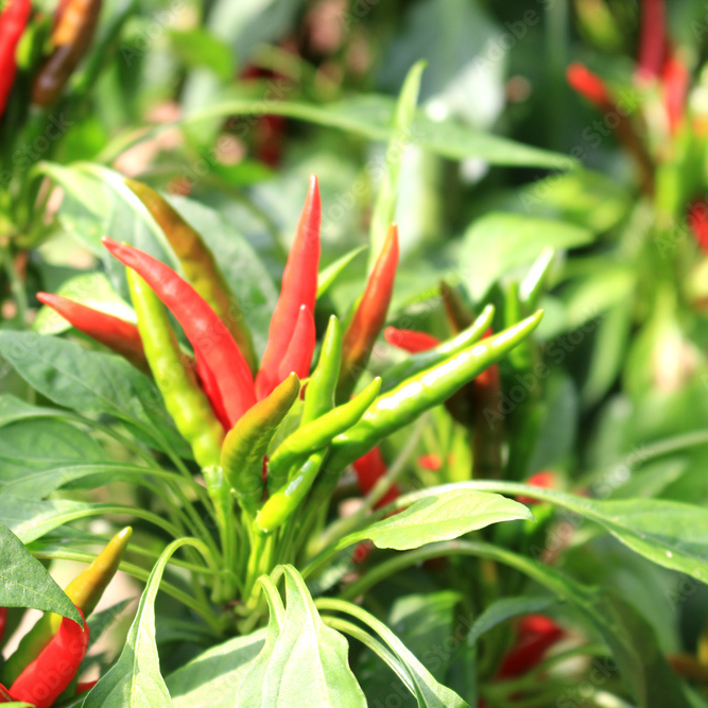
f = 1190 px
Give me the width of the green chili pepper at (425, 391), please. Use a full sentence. The span of the green chili pepper at (425, 391) from edge to edge is 0.8 centimetres.
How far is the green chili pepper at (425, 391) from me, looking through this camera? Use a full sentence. The distance from the camera to the green chili pepper at (425, 391) is 25.1 centimetres.
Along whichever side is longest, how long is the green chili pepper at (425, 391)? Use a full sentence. The longest side of the green chili pepper at (425, 391) is approximately 5.5 centimetres.
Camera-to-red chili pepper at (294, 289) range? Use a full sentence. The distance between the camera and the red chili pepper at (294, 289) comes out to 26.6 centimetres.
